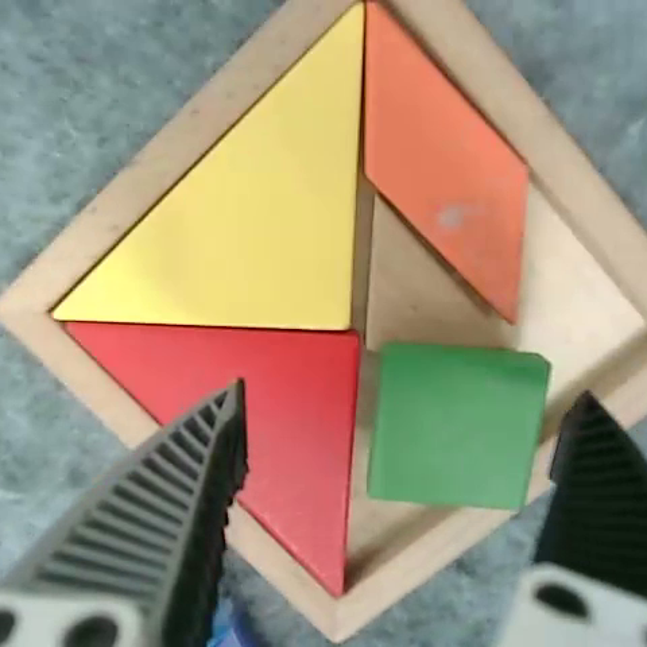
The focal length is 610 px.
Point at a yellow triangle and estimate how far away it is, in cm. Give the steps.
Pixel: (248, 243)
Edges: (205, 157), (349, 299)
Size in pixels = sqrt((349 - 205)^2 + (299 - 157)^2) = 202 px
True size: about 4.0 cm
Depth = focal length * true size / size in pixels = 610 * 4.0 / 202 = 12.1 cm
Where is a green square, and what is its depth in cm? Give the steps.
Pixel: (461, 410)
Edges: (376, 416), (538, 434)
Size in pixels = sqrt((538 - 376)^2 + (434 - 416)^2) = 163 px
True size: about 3.3 cm
Depth = focal length * true size / size in pixels = 610 * 3.3 / 163 = 12.3 cm
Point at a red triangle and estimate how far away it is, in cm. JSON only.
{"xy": [299, 376], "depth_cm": 13.4}
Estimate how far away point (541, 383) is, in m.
0.12
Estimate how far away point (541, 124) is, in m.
0.11
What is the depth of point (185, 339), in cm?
13.1
